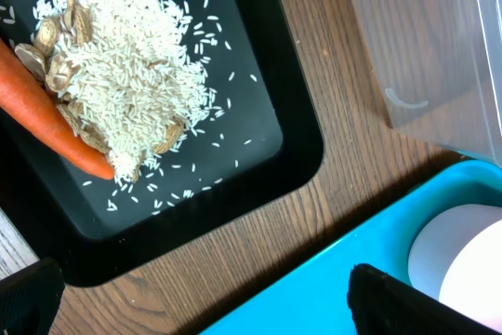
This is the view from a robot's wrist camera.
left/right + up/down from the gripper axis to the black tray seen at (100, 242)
left by 77mm / down by 73mm
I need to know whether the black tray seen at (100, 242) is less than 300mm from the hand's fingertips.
yes
